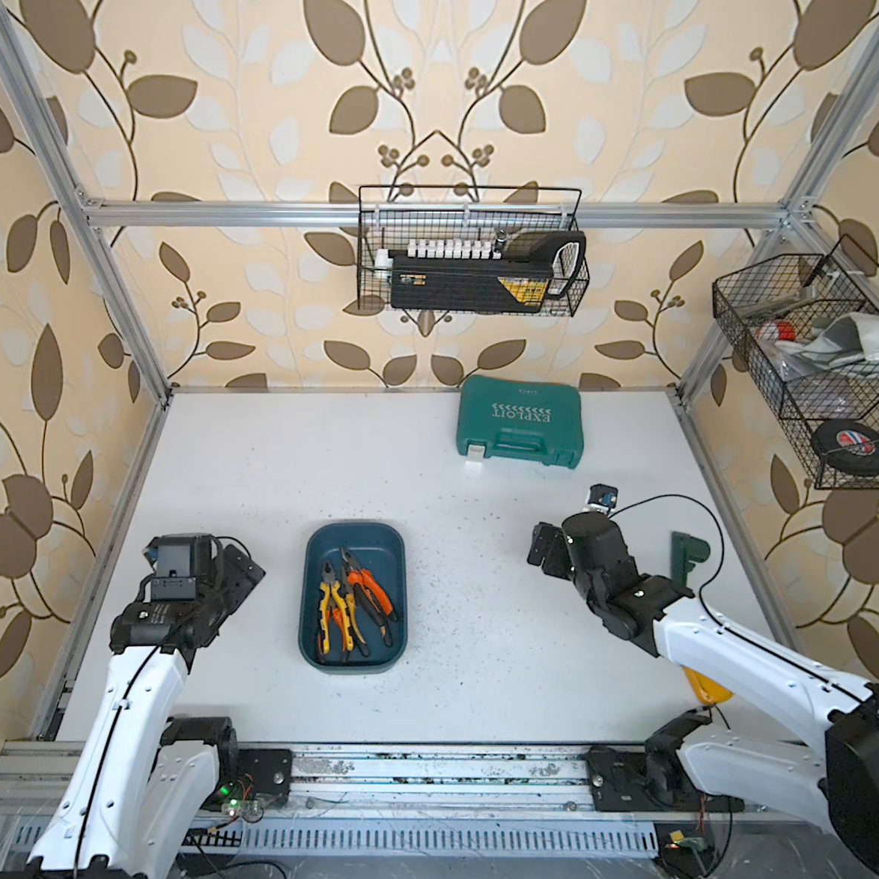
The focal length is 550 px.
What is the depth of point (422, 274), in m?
0.84
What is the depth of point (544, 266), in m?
0.85
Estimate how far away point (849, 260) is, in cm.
82.9
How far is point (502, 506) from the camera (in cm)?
104.0
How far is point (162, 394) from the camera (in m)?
1.26
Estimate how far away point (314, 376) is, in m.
1.24
